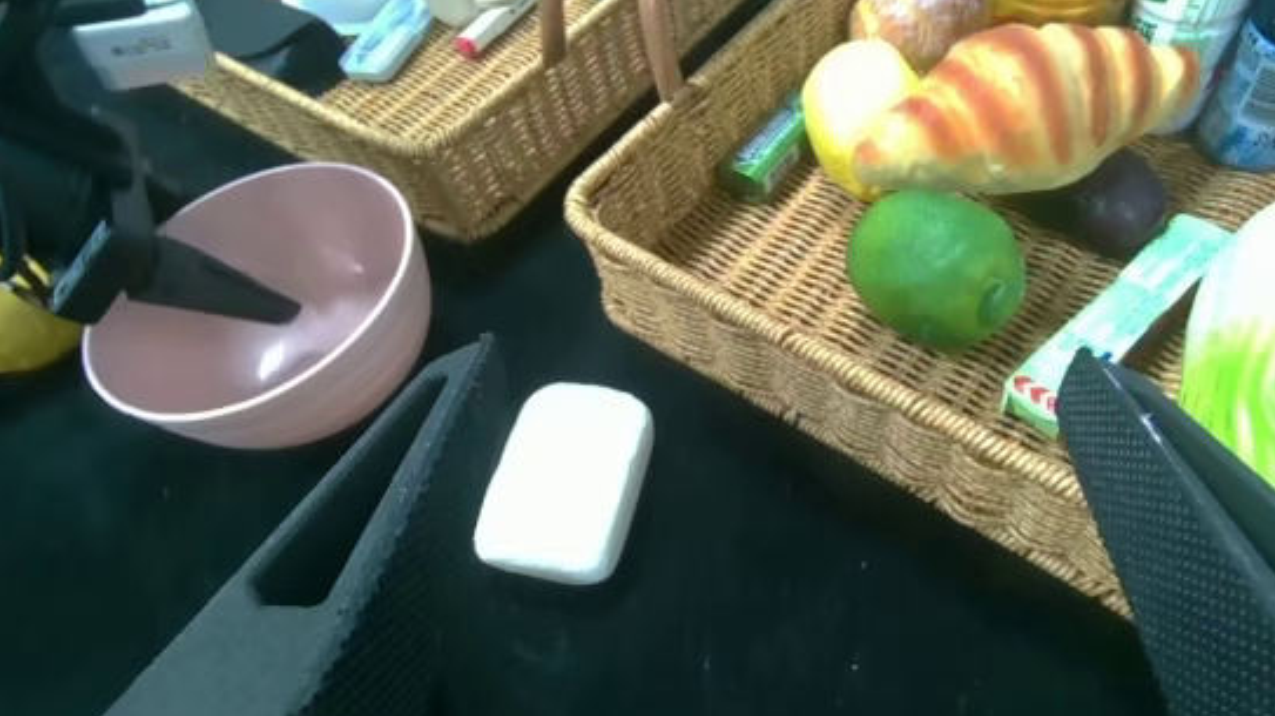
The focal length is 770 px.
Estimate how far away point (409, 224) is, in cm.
33.9
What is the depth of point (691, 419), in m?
0.356
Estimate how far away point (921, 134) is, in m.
0.318
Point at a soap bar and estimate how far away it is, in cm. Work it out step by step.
Location: (567, 484)
Endpoints: (538, 578), (593, 386)
Size in the image = sqrt((593 - 538)^2 + (578 - 386)^2) = 200 px
Physical size ≈ 8.7 cm
Depth = focal length * physical size / size in the image = 770 * 8.7 / 200 = 33.5 cm
